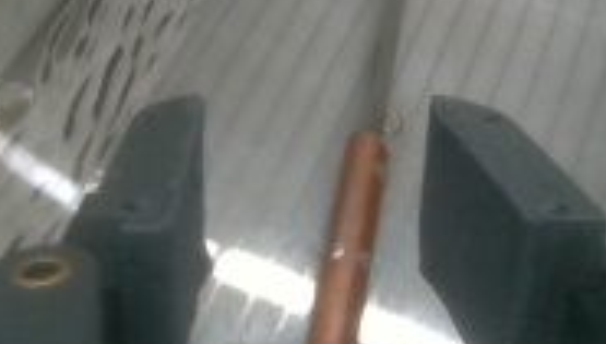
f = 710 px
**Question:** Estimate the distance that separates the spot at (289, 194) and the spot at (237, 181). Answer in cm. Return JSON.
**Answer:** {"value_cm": 1.6}

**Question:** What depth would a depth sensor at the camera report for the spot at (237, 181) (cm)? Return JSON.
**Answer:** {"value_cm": 21.8}

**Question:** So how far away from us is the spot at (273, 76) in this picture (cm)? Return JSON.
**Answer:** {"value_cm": 23.2}

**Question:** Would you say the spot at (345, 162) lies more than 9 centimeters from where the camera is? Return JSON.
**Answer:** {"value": true}

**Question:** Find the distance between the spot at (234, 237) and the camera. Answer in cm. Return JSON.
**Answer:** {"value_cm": 21.1}

